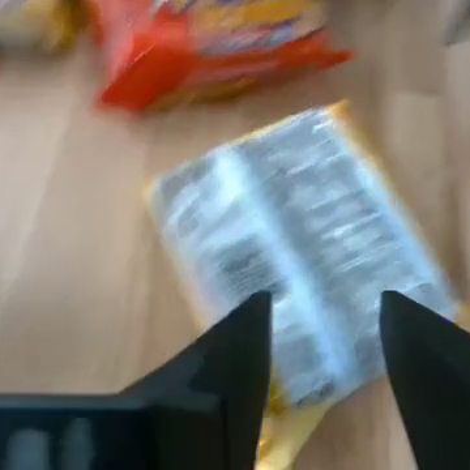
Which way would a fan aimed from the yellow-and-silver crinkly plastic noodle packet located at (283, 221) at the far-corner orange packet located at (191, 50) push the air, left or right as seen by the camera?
Left.

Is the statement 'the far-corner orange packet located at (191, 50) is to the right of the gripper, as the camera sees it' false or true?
False.

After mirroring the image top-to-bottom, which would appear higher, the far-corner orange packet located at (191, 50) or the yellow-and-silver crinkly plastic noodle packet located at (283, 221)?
The yellow-and-silver crinkly plastic noodle packet.

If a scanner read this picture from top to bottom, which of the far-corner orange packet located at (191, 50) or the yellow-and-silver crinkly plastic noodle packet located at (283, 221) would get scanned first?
The far-corner orange packet.

